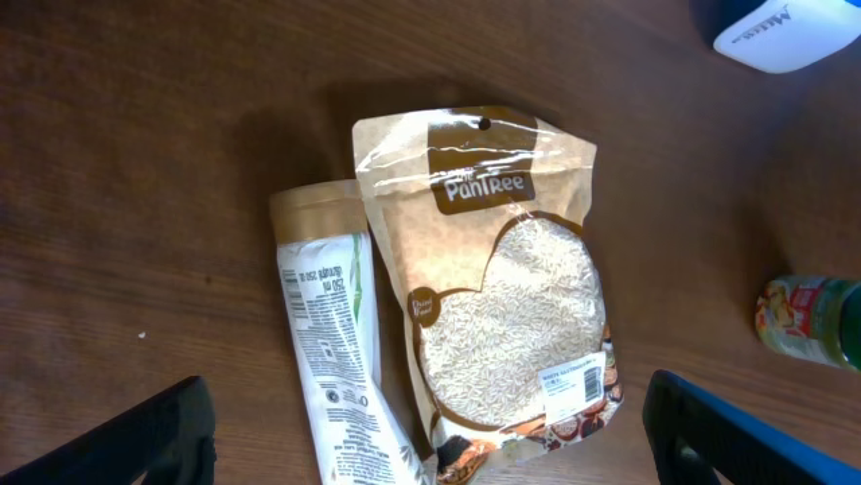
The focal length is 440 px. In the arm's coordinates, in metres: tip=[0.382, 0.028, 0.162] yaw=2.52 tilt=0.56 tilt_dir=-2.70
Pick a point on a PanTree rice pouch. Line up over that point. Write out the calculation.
PanTree rice pouch: at (474, 175)
Where the gripper would land: (355, 318)
Error right in the picture ≈ 0.078 m
Error up in the picture ≈ 0.080 m
Picture right, in the arm's axes = (cos(yaw), sin(yaw)) = (cos(2.52), sin(2.52)) = (-0.813, 0.582)
Picture up, in the arm's axes = (-sin(yaw), cos(yaw)) = (-0.582, -0.813)
Move = error right × picture right + error up × picture up = 0.078 × (-0.813, 0.582) + 0.080 × (-0.582, -0.813) = (-0.110, -0.020) m
Target = tip + move = (0.382, 0.028) + (-0.110, -0.020) = (0.272, 0.008) m
Distance to move = √((-0.110)² + (-0.020)²) = 0.112 m
Lined up already (within 0.02 m)? 0.112 ≥ 0.02, so no
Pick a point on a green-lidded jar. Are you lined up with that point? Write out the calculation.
Green-lidded jar: at (809, 305)
Where the gripper would land: (355, 318)
Error right in the picture ≈ 0.342 m
Error up in the picture ≈ -0.003 m
Picture right, in the arm's axes = (cos(yaw), sin(yaw)) = (cos(2.52), sin(2.52)) = (-0.813, 0.582)
Picture up, in the arm's axes = (-sin(yaw), cos(yaw)) = (-0.582, -0.813)
Move = error right × picture right + error up × picture up = 0.342 × (-0.813, 0.582) + (-0.003) × (-0.582, -0.813) = (-0.276, 0.201) m
Target = tip + move = (0.382, 0.028) + (-0.276, 0.201) = (0.106, 0.229) m
Distance to move = √((-0.276)² + 0.201²) = 0.341 m
Lined up (within 0.02 m)? 0.341 ≥ 0.02, so no
